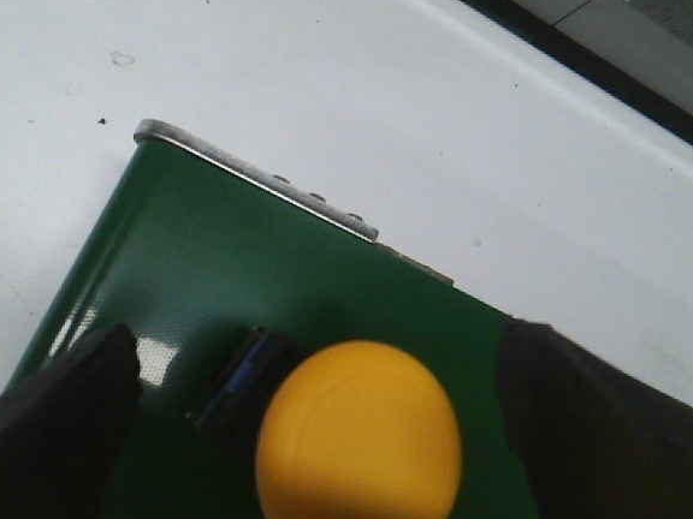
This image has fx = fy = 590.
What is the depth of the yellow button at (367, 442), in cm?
12.9
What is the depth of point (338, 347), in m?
0.130
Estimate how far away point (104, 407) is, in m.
0.101
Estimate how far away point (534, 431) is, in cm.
10.2
